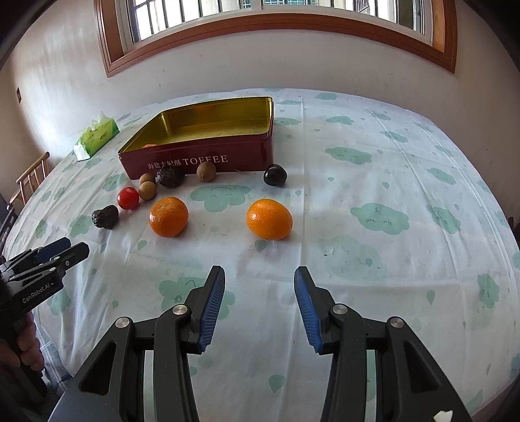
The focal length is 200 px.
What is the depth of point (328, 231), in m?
0.183
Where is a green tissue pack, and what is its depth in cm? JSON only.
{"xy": [96, 136], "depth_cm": 37.4}
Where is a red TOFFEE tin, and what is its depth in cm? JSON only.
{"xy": [195, 162], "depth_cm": 24.5}
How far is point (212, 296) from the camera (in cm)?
8.8
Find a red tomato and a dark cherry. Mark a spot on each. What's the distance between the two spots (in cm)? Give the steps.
Red tomato: pixel (127, 198), depth ≈ 21.1 cm
Dark cherry: pixel (275, 175), depth ≈ 21.7 cm
Offset across the image ≈ 18.3 cm
Depth offset = 21.7 − 21.1 = 0.6 cm
Distance = √(offset across the image² + depth offset²) = √(18.3² + 0.6²) = 18.3 cm
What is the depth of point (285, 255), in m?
0.170
